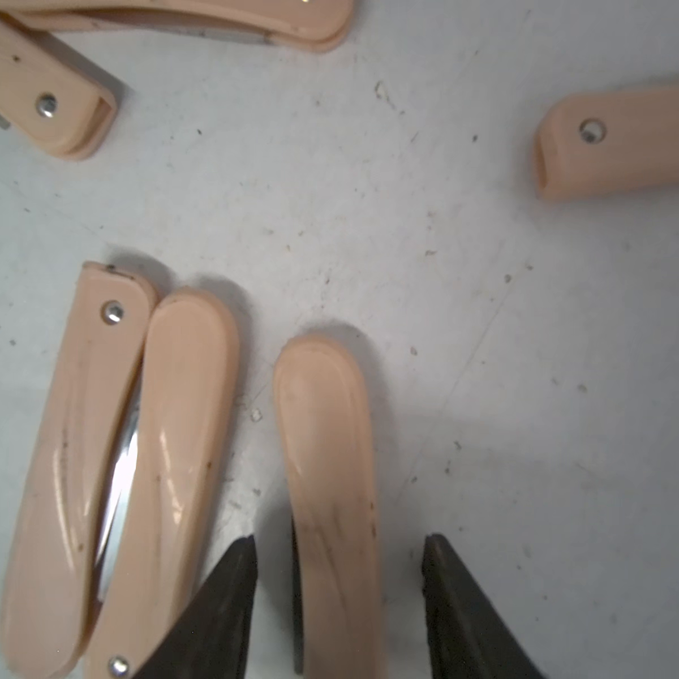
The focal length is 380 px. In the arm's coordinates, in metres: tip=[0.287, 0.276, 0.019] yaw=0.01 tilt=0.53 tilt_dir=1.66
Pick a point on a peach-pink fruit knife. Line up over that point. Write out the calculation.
Peach-pink fruit knife: pixel (327, 446)
Spot straight below the gripper: (342, 556)
Offset right in the image ≈ -0.003 m
Offset up in the image ≈ 0.027 m
Image right, in the arm's axes = (cos(yaw), sin(yaw)) = (cos(0.01), sin(0.01)) = (1.000, 0.010)
Image up, in the arm's axes = (-sin(yaw), cos(yaw)) = (-0.010, 1.000)
Move = offset right * image right + offset up * image up = -0.003 * (1.000, 0.010) + 0.027 * (-0.010, 1.000) = (-0.003, 0.027) m
New position = tip + move = (0.287, 0.276) + (-0.003, 0.027) = (0.284, 0.303) m
Distance to move = sqrt((-0.003)^2 + 0.027^2) = 0.027 m
Lined up to begin with (within 0.02 m)? 0.027 >= 0.02, so no
